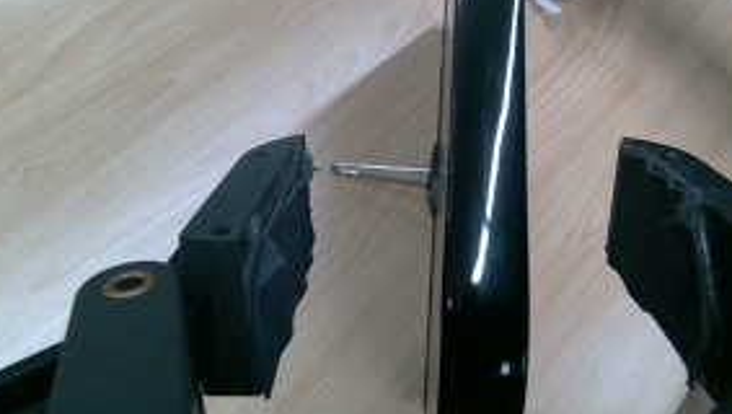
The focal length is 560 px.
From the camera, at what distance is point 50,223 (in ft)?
1.133

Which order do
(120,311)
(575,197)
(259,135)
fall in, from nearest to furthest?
(120,311)
(259,135)
(575,197)

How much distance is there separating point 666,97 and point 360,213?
30.1 cm

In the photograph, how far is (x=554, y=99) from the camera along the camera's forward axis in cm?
44.8

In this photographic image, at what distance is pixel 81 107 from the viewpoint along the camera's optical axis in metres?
0.368

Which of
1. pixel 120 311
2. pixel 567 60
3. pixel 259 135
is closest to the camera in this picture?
pixel 120 311

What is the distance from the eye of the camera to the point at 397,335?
1.207ft

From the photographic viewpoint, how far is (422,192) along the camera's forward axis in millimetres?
400

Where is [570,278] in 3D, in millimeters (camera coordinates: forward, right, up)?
(405, 150, -52)

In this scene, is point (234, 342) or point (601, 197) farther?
point (601, 197)

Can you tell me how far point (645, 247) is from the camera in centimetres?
9.3

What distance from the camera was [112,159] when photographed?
0.363 meters

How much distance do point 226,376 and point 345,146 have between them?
32.5 cm

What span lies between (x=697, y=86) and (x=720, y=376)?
1.646 feet

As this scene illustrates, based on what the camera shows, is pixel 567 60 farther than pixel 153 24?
Yes

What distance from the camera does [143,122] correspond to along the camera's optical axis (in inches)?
14.71

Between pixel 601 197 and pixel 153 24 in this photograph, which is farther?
pixel 601 197

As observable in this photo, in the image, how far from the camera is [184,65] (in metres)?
0.391

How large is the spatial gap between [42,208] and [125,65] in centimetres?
10.6

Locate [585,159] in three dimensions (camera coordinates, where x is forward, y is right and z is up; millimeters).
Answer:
(438, 177, 38)

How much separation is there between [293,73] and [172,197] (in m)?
0.122

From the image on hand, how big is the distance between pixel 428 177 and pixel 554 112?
0.131 m

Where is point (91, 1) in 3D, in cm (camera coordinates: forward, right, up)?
(39.0, -18.8, 14.2)
